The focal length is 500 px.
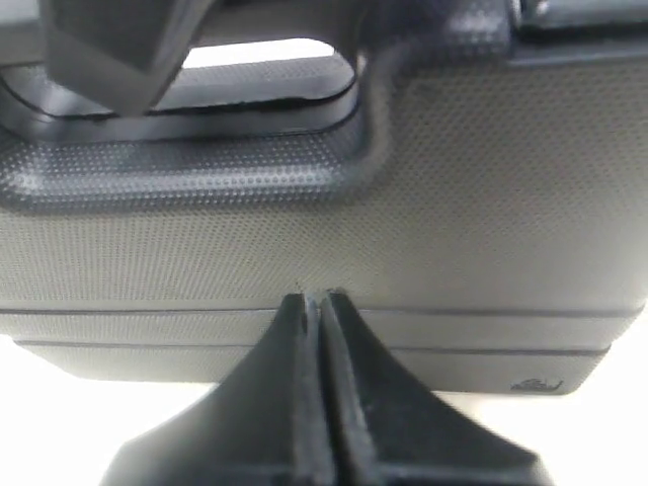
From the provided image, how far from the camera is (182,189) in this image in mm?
132

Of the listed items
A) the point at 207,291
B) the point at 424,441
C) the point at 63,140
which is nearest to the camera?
the point at 424,441

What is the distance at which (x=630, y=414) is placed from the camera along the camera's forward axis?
9.15 inches

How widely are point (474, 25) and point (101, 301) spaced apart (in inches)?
6.52

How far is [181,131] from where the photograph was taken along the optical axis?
136 millimetres

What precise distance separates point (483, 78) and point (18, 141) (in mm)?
126

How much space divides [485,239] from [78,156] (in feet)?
0.376

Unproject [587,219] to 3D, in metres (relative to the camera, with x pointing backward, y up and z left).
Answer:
(-0.122, 0.000, -0.065)

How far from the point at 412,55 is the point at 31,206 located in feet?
0.373

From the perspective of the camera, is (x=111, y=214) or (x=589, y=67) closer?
(x=589, y=67)

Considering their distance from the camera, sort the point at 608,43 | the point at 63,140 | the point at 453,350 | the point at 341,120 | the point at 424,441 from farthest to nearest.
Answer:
the point at 453,350, the point at 63,140, the point at 341,120, the point at 608,43, the point at 424,441

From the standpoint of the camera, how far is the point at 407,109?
0.097 m

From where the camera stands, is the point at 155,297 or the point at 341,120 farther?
the point at 155,297

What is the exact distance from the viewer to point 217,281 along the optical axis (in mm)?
169

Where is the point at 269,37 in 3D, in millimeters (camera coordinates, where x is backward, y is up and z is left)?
(-103, 38, 11)

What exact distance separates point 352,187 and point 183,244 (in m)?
0.059

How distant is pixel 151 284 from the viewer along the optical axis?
0.574 ft

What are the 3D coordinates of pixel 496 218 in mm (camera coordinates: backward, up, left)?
(-125, 1, -43)

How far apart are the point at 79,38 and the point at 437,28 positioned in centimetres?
6.9

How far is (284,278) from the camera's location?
0.162 m

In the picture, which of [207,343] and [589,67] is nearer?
[589,67]

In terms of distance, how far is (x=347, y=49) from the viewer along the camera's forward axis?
10.0 cm

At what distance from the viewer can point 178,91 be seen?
0.450 ft
